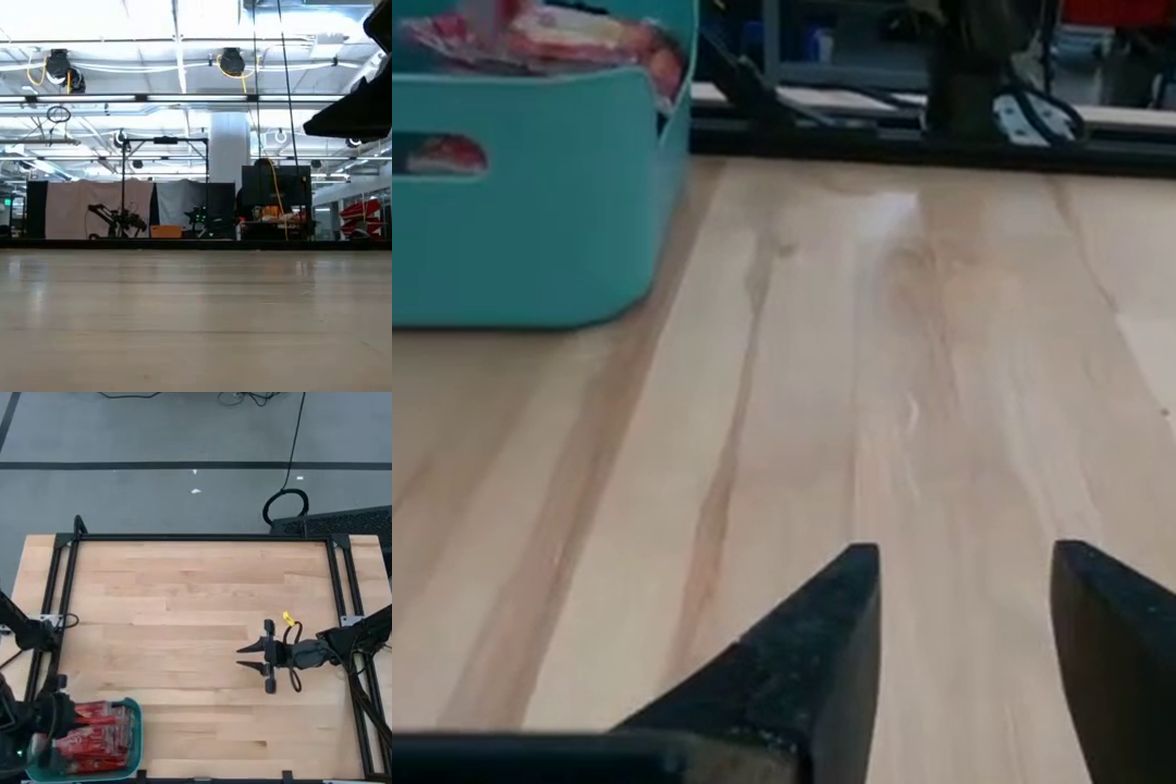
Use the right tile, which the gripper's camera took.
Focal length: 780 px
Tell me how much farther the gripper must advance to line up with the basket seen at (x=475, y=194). 23.0 cm
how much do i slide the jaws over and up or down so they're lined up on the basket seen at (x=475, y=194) left 17.7 cm; up 3.8 cm
